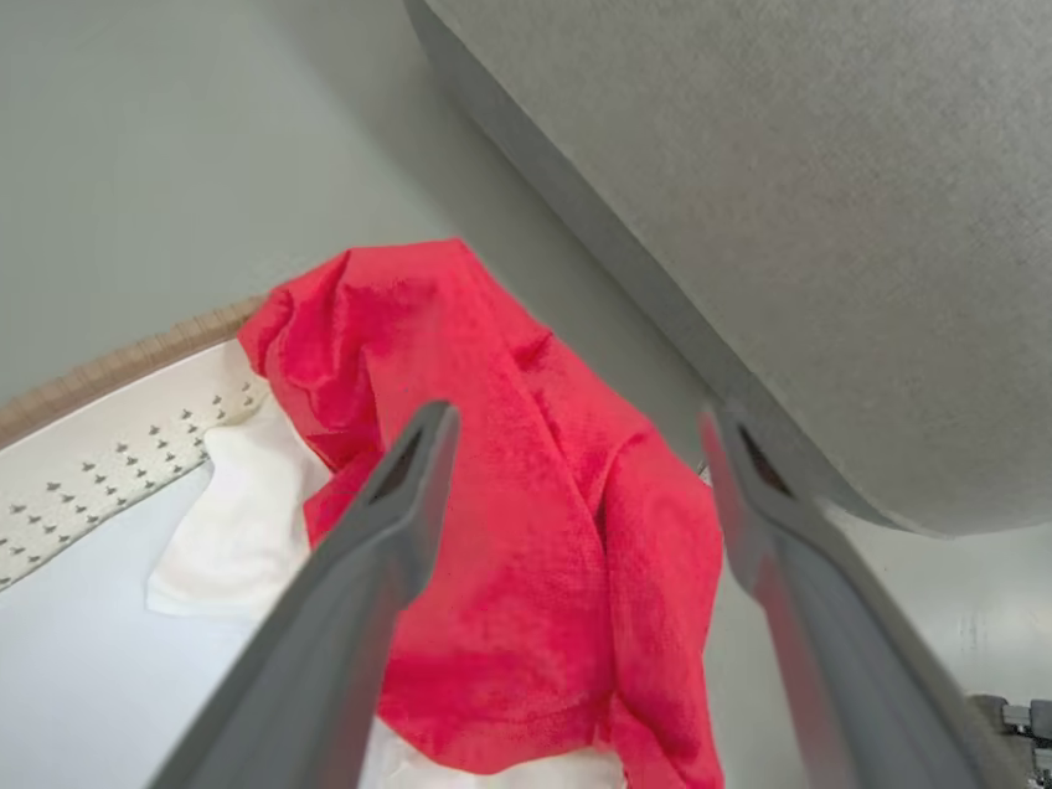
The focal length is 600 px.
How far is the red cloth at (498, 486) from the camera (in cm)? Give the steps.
Real size ≈ 17.6 cm
Edge pixels: (405, 246), (598, 743)
Apparent size = sqrt((598 - 405)^2 + (743 - 246)^2) = 533 px
Distance = focal length * real size / apparent size = 600 * 17.6 / 533 = 19.8 cm
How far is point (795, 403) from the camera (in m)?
0.371
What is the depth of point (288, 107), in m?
0.428
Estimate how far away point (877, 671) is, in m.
0.061
